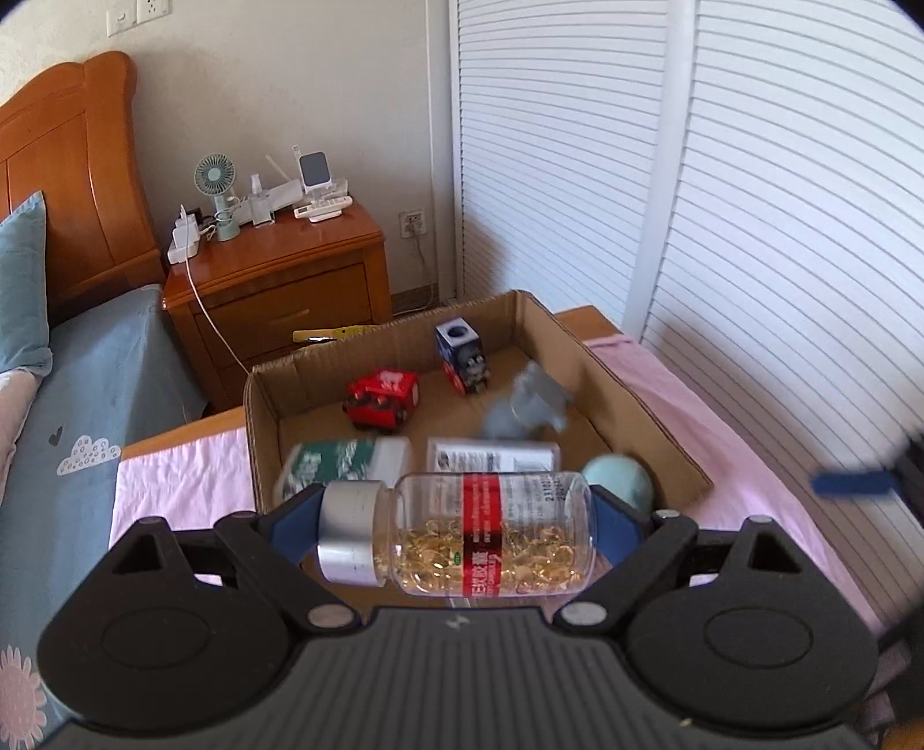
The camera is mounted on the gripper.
Does the red toy at (383, 399) measure narrower than 9 centimeters? Write 1 for yes and 0 for no. Answer: 1
What displacement of the cardboard box at (293, 397), in camera-frame left/right, up/down and forward/back, would make it coincide with the red toy at (383, 399)? (in centimetres) Answer: 8.0 centimeters to the right; 0.1 centimeters down; 1.7 centimeters back
If the robot picked up the grey figurine at (537, 402), which horizontal direction would it need to carry it to reach the cardboard box at (293, 397)? Answer: Left
